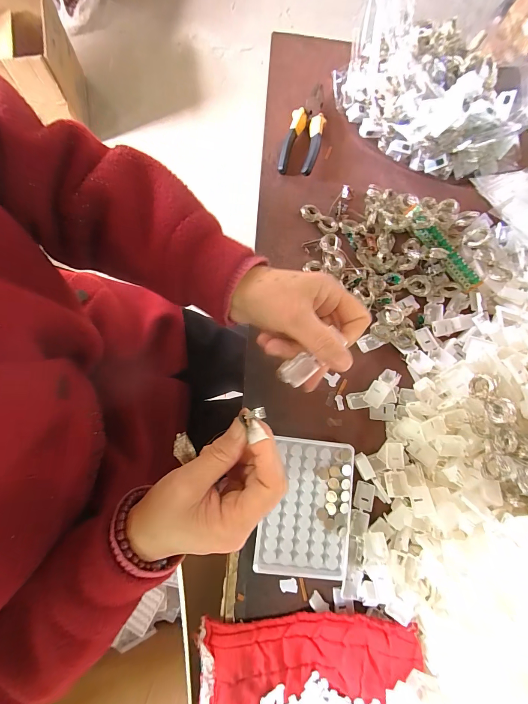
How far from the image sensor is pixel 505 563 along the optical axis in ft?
0.846

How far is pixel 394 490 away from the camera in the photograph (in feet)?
1.020

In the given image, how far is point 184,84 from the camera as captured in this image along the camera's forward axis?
56.11 inches

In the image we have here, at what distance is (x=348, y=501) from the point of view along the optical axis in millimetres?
307

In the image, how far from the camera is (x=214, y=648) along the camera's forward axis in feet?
0.921

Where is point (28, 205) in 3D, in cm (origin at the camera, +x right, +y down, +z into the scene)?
(-18.4, -11.4, 23.4)

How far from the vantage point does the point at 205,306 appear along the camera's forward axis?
0.896 feet

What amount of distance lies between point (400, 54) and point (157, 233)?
1.236 ft

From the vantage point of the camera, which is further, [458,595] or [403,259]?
[403,259]

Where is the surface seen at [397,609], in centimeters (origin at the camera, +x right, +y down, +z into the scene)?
(12.2, 23.6, 26.9)

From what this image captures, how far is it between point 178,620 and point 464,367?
933 millimetres

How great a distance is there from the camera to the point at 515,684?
257 mm

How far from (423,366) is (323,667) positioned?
0.320 meters

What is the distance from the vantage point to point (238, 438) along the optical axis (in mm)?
204

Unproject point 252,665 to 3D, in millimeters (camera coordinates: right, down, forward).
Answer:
(-11, 298, 276)

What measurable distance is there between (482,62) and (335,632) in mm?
645

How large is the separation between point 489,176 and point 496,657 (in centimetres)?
54.7

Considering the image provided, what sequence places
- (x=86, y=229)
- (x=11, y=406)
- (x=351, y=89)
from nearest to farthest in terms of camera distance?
(x=11, y=406), (x=86, y=229), (x=351, y=89)

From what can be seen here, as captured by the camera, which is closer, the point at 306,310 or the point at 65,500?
the point at 306,310

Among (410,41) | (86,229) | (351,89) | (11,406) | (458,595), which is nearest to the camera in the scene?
(11,406)

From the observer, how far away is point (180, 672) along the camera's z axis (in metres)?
0.615
